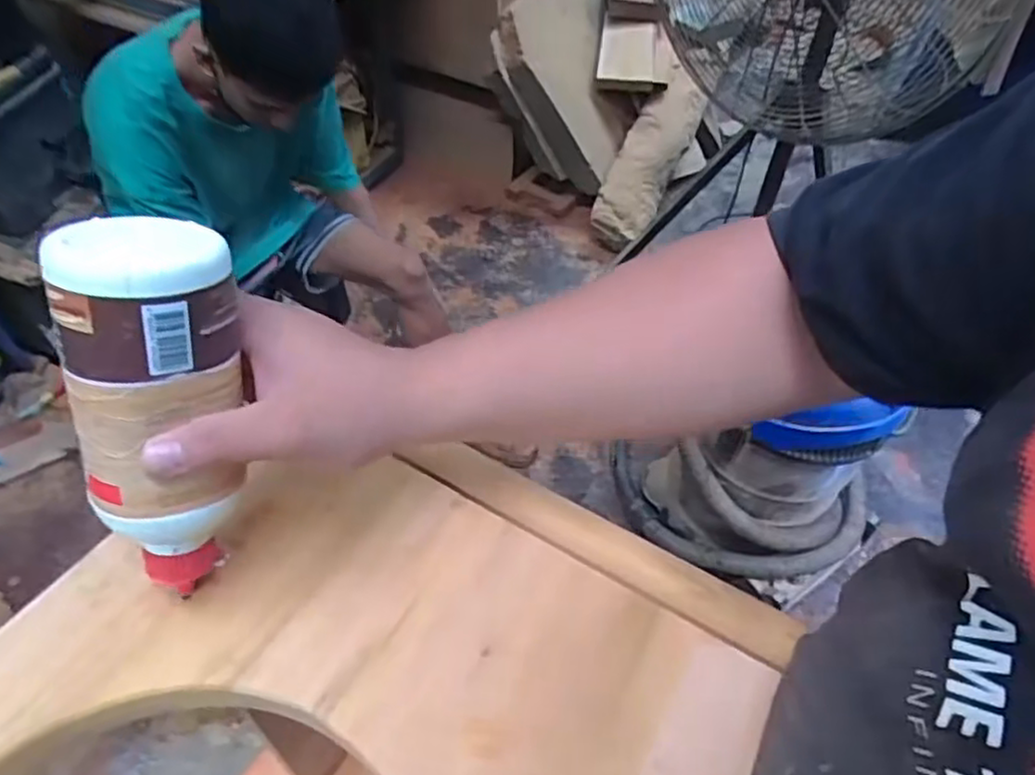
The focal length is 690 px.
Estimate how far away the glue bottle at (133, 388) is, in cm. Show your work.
Edges: (111, 216), (188, 595)
Real size ≈ 18.4 cm
Size in pixels = √((188 - 111)² + (595 - 216)²) = 387 px
Distance = focal length × real size / size in pixels = 690 × 18.4 / 387 = 32.8 cm
